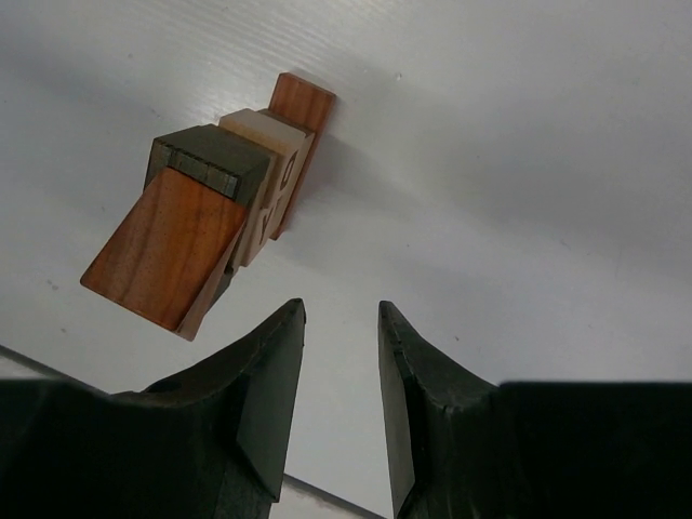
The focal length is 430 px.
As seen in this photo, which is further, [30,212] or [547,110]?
[30,212]

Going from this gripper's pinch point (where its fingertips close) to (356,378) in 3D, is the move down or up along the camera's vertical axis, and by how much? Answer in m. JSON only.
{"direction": "down", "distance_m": 0.070}

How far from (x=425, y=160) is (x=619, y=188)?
0.11 meters

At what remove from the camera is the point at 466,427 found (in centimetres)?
4.5

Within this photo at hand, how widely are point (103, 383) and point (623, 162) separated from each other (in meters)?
0.40

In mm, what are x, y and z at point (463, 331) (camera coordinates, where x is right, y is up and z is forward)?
(72, -49, 282)

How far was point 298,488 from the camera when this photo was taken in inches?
14.48

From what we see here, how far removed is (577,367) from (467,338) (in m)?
0.08

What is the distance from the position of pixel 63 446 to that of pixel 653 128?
26.7 cm

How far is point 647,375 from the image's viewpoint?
10.97 inches

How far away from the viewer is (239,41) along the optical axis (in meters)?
0.22

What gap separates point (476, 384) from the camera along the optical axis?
7.8 centimetres

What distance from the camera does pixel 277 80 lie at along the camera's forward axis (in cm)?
21.6

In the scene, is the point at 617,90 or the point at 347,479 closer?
the point at 617,90

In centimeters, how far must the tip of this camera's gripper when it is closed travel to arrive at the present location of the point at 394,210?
11.6

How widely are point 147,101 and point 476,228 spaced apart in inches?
8.04

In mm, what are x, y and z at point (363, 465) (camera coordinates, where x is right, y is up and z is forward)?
(8, -171, 347)

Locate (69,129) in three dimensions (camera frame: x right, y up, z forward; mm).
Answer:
(-173, 78, 254)

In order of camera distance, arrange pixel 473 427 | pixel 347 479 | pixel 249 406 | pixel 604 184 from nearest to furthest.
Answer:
pixel 473 427
pixel 249 406
pixel 604 184
pixel 347 479

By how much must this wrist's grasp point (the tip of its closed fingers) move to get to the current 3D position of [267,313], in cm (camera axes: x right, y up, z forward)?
(-5.5, -2.0, 14.5)

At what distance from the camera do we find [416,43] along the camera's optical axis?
21.3 centimetres

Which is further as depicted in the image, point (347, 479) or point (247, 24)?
point (347, 479)

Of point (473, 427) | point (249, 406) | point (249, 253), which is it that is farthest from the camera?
point (249, 253)

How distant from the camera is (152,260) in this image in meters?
0.12

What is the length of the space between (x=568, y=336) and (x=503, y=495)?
10.55 inches

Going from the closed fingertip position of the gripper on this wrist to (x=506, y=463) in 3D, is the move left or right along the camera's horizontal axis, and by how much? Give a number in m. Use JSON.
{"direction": "right", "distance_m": 0.019}

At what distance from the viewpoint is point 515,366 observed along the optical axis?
0.29 metres
